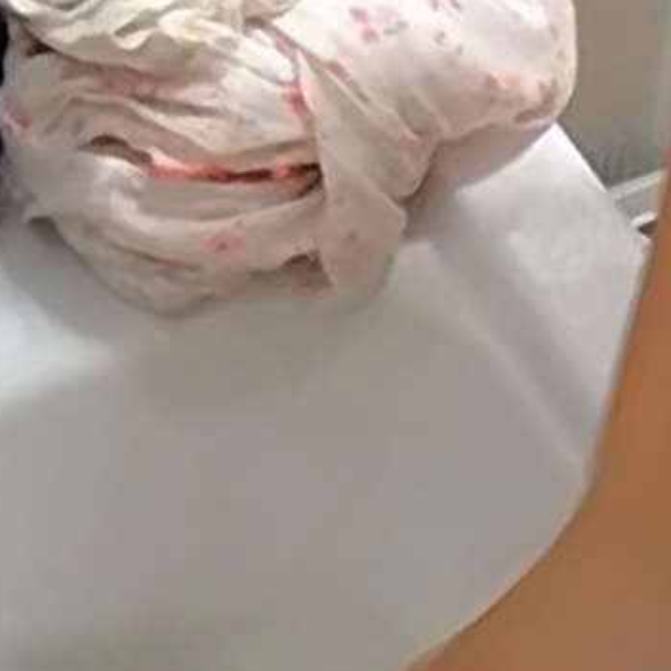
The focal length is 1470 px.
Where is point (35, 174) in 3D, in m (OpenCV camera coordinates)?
(-0.106, -0.057, 0.532)

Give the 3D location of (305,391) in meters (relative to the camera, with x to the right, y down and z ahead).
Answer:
(-0.011, 0.021, 0.557)

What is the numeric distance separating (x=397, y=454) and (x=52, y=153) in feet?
0.542

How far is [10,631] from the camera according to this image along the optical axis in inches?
21.20

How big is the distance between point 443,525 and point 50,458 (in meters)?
0.145

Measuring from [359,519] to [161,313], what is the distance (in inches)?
4.14

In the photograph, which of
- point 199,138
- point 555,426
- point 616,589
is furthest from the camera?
point 555,426

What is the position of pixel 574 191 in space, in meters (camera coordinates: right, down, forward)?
(0.091, -0.055, 0.558)

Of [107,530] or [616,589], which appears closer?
[616,589]

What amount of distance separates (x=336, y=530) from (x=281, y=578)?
0.087 ft

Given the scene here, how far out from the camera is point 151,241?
510mm

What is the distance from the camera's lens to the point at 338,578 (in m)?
0.544

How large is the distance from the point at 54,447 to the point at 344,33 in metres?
0.182

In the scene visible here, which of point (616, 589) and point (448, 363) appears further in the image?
point (448, 363)

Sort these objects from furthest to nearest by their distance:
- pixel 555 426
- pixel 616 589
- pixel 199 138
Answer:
1. pixel 555 426
2. pixel 199 138
3. pixel 616 589

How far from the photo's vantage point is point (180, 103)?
19.49 inches

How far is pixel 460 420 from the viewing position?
55.2 cm

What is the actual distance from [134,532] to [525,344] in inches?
6.34

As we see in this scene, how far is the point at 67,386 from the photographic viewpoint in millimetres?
547

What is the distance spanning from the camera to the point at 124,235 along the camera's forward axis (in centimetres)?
51.0

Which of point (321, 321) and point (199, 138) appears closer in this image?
point (199, 138)

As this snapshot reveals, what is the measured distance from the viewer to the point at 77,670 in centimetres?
53.8

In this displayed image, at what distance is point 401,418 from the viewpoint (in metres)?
0.555
